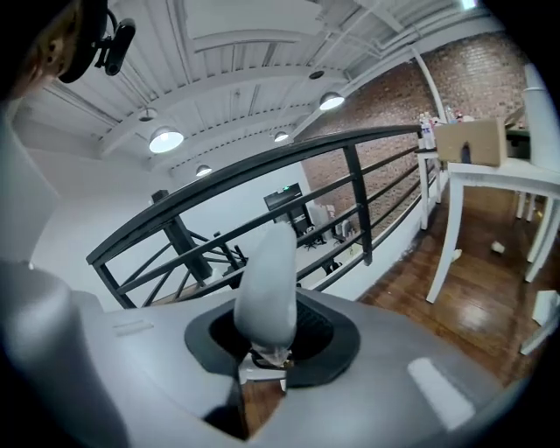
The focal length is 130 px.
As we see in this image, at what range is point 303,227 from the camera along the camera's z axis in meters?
6.89

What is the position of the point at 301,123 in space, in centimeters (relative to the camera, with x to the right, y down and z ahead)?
(96.9, -383.2, 451.8)

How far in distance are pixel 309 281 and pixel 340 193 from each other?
3465 millimetres

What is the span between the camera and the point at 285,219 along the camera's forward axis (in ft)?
21.45

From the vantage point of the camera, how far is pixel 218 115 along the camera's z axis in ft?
8.85

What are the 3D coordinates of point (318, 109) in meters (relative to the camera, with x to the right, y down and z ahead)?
(1.367, -3.687, 3.541)

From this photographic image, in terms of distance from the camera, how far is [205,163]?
4.66 m

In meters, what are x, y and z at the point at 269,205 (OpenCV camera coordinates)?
(-0.327, -0.707, 6.069)

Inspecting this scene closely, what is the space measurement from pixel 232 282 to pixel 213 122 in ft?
13.30

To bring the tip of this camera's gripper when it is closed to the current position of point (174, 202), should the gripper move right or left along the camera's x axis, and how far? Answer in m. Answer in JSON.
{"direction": "left", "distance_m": 0.347}

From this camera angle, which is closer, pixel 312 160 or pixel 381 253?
pixel 381 253

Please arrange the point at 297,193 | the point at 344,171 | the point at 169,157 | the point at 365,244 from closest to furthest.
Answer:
the point at 365,244 → the point at 169,157 → the point at 344,171 → the point at 297,193

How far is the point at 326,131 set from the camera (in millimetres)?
3832

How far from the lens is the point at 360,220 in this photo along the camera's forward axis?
2.400 ft

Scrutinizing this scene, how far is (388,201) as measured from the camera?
3083 mm

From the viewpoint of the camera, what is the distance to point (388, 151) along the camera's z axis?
8.012 feet

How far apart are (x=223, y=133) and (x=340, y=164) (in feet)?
12.62

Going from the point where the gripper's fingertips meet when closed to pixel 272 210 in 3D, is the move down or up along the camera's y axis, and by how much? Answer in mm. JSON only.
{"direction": "up", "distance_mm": 93}

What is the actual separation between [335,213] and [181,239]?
5610 millimetres

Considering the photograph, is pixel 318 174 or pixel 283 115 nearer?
pixel 283 115

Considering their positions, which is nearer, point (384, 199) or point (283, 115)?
point (384, 199)

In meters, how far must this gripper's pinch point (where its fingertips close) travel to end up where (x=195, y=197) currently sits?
0.43

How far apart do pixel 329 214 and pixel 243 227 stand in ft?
19.94

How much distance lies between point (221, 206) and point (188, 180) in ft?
5.67

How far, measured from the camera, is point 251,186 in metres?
5.49

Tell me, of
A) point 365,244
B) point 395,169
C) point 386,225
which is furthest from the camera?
point 386,225

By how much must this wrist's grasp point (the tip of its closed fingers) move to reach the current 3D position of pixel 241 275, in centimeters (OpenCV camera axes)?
(-14.4, 18.4, 43.1)
